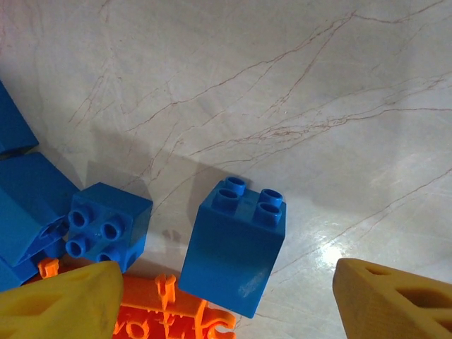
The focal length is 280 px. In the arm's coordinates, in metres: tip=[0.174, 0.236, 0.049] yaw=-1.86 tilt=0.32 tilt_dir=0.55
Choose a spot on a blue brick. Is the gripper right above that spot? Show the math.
Blue brick: pixel (239, 229)
Spot straight below the gripper: (232, 261)
Error right in the picture ≈ 0.003 m
Error up in the picture ≈ 0.012 m
Picture right, in the arm's axes = (cos(yaw), sin(yaw)) = (cos(-1.86), sin(-1.86)) = (-0.285, -0.958)
Picture up, in the arm's axes = (-sin(yaw), cos(yaw)) = (0.958, -0.285)
Move = error right × picture right + error up × picture up = 0.003 × (-0.285, -0.958) + 0.012 × (0.958, -0.285) = (0.011, -0.006) m
New position = tip + move = (0.174, 0.236) + (0.011, -0.006) = (0.185, 0.230) m
Length of the move = √(0.011² + (-0.006)²) = 0.013 m
Lined up (within 0.02 m)? 0.013 < 0.02, so yes
